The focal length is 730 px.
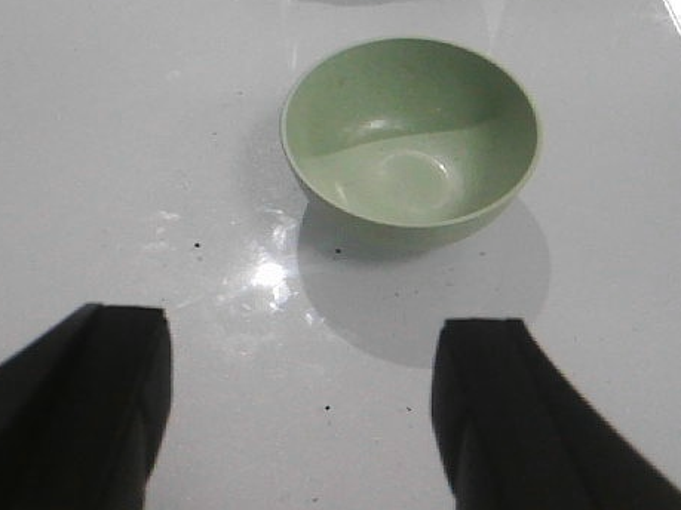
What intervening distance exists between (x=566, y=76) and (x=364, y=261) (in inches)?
7.70

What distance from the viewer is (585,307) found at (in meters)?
0.382

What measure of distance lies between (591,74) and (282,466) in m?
0.316

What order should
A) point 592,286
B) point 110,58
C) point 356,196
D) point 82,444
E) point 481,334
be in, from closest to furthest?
point 82,444
point 481,334
point 592,286
point 356,196
point 110,58

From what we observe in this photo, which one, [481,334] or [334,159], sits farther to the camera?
[334,159]

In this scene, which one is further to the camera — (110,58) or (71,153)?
(110,58)

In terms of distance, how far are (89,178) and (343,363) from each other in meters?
0.192

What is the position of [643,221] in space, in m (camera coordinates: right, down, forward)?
(0.167, -0.019, 0.411)

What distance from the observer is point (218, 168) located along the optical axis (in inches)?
17.12

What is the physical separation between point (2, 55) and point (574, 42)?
0.393 metres

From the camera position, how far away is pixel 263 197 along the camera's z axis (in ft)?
1.386

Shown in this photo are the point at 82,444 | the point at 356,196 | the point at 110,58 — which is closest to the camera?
the point at 82,444

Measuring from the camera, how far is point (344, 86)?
424mm

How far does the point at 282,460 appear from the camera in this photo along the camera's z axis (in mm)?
341

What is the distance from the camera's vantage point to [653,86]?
46.8 centimetres

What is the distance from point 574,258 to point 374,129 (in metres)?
0.137

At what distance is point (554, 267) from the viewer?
0.396m

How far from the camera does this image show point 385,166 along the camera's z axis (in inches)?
16.91

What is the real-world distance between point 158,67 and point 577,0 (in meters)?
0.300

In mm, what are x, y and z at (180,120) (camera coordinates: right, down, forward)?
(-102, -86, 456)

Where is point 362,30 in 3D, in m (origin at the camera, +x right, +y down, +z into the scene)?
(0.016, -0.158, 0.502)

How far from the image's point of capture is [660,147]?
44.0cm

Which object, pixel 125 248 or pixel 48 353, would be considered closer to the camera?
pixel 48 353
